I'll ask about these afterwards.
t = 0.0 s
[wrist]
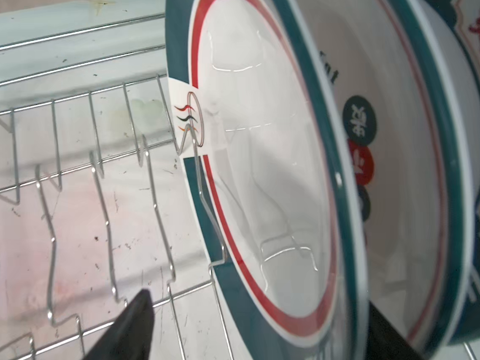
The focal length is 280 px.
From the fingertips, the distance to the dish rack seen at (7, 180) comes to 251 mm.
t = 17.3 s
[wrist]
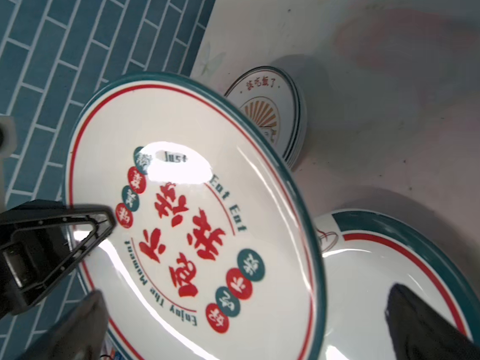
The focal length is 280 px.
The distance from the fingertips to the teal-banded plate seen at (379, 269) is 237 mm.
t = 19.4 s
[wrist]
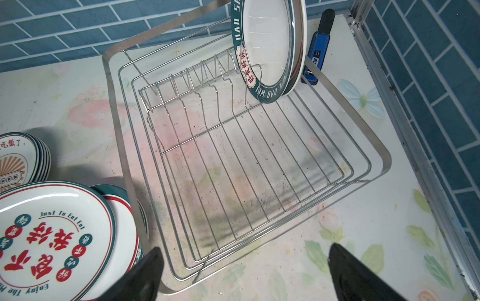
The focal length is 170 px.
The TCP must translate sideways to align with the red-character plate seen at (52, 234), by 332 mm to the left.
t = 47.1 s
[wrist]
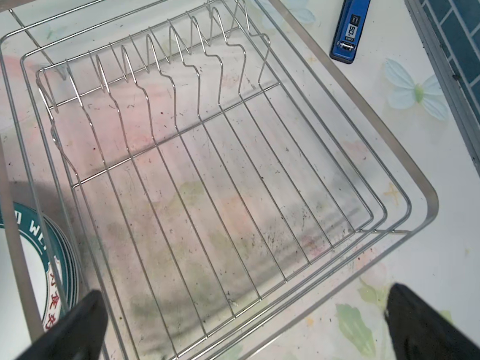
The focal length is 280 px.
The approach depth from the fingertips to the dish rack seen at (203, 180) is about 233 mm.
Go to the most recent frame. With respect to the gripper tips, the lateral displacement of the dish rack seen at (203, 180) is 45 mm to the left.
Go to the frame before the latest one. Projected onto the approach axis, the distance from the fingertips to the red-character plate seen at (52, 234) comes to 147 mm.
